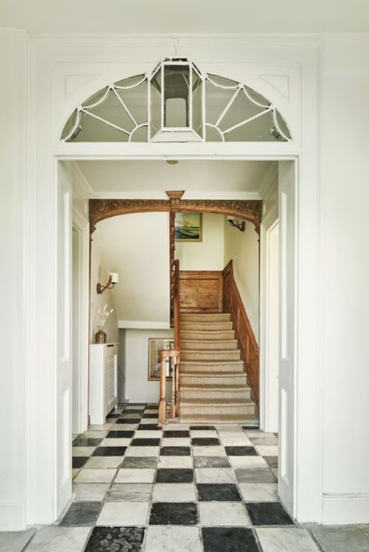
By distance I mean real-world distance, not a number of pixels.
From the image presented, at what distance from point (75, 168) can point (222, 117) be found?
2127 mm

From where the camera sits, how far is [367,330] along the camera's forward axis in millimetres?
2729

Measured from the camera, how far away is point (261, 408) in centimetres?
529

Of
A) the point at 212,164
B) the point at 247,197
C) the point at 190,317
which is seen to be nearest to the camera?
the point at 212,164

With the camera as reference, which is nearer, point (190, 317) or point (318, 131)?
point (318, 131)

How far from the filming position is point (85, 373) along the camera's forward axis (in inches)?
205

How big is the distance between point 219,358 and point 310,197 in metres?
4.49

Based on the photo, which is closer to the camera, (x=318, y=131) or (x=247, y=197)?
(x=318, y=131)

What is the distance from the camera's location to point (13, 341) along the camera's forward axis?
2660 mm

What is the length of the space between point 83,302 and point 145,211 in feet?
4.24

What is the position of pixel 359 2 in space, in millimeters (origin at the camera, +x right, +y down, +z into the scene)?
(896, -1403, 2391)

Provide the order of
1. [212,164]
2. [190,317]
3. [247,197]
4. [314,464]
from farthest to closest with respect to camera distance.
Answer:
[190,317] > [247,197] > [212,164] > [314,464]

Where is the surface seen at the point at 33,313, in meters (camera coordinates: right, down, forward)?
(-0.87, 0.22, 2.67)

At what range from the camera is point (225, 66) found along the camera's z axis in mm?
2738

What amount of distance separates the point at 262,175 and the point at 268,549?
339 cm

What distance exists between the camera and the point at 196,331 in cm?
764

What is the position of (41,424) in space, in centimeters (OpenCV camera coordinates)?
(-82, 85, 266)

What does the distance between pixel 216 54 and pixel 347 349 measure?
1.89 metres

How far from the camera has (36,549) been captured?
238 centimetres

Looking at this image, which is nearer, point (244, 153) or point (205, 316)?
point (244, 153)

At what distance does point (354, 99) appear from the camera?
9.03 feet

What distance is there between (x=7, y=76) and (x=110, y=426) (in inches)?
155

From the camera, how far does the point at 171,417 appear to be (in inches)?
221
